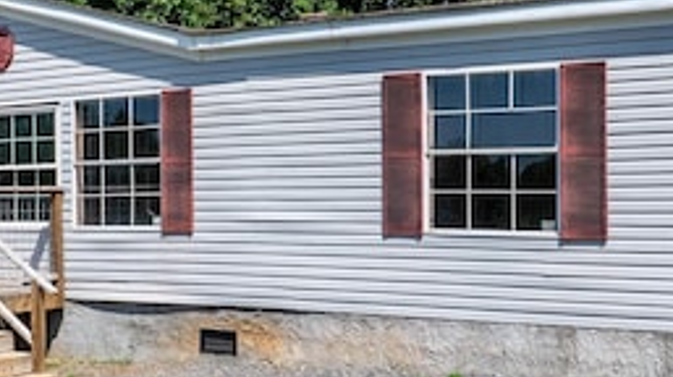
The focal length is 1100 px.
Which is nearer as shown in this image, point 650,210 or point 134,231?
point 650,210

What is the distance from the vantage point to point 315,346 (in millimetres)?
9981

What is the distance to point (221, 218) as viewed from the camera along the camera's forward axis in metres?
10.4

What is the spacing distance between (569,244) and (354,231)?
6.21 feet

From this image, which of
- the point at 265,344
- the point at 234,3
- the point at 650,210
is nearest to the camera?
the point at 650,210

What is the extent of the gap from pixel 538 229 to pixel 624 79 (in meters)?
1.35

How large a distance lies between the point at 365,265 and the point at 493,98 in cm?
183

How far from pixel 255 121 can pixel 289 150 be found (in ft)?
1.52

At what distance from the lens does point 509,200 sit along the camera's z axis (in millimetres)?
9125

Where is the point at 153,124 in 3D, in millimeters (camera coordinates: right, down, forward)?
(-1814, -634, 10794)

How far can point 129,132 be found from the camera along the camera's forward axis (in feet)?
35.8

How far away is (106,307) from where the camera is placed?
11.0 m

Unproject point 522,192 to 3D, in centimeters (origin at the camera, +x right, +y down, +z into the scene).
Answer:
(149, 3, 908)

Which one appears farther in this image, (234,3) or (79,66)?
(234,3)

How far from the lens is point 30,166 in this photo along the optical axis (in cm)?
1129

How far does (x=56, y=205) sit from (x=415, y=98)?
151 inches

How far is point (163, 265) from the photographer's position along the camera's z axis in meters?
10.7

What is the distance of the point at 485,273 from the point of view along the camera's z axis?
920cm

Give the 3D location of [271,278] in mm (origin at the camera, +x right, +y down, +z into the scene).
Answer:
(-611, 834, 10185)

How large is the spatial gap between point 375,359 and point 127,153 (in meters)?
3.29

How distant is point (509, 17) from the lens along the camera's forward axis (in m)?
8.93

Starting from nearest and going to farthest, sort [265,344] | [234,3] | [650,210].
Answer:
1. [650,210]
2. [265,344]
3. [234,3]

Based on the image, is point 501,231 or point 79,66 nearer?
point 501,231
